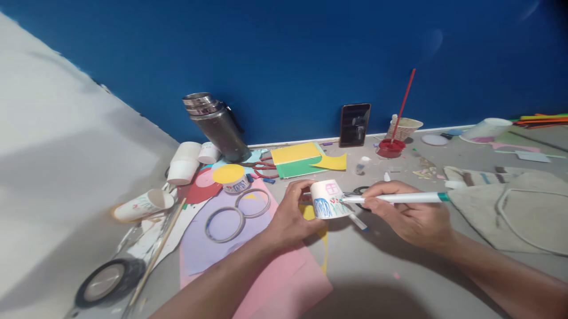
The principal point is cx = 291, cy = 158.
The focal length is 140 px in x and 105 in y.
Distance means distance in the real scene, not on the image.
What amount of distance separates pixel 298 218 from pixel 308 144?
1.049 feet

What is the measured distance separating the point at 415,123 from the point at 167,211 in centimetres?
73.1

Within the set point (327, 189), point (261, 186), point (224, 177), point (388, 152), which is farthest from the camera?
point (388, 152)

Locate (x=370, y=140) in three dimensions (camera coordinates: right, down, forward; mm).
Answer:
(269, -82, 477)

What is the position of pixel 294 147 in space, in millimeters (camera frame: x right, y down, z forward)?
(8, -47, 463)

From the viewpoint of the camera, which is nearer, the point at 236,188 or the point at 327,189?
the point at 327,189

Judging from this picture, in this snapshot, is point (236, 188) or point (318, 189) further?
point (236, 188)

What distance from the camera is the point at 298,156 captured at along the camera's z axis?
0.427 m

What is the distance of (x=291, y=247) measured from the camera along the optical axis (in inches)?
9.75

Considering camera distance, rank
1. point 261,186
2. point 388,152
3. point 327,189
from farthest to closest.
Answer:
point 388,152 → point 261,186 → point 327,189

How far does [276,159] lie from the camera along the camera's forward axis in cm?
42.7

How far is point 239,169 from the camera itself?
322mm

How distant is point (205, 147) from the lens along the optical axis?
441mm

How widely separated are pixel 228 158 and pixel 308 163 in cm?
24.8

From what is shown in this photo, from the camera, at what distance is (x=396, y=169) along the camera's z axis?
0.363 meters

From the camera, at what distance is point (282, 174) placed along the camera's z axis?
1.248 ft

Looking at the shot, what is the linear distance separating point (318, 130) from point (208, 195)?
43.6 centimetres

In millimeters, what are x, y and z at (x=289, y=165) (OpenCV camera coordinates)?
(-8, 25, 403)

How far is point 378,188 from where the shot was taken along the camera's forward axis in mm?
177

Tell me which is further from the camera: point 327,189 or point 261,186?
point 261,186

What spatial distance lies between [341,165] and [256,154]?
27.1cm

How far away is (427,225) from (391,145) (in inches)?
12.80

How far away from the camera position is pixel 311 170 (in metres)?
0.387
